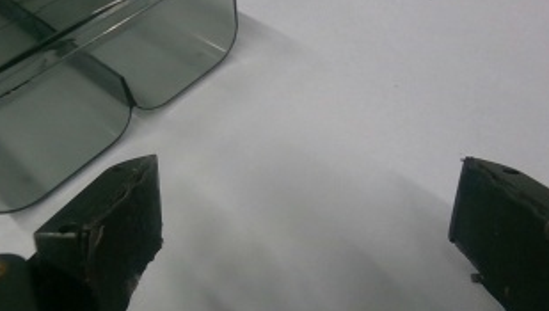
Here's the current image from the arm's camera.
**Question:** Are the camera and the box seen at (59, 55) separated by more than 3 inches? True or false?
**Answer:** true

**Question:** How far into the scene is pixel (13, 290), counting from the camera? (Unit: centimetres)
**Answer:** about 5.5 centimetres

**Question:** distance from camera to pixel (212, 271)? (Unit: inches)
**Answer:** about 4.7 inches

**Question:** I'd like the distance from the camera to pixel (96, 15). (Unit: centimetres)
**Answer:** about 11.9 centimetres

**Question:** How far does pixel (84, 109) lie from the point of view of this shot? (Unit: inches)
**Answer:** about 5.2 inches

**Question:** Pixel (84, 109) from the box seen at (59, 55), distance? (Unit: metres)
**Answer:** about 0.022 metres

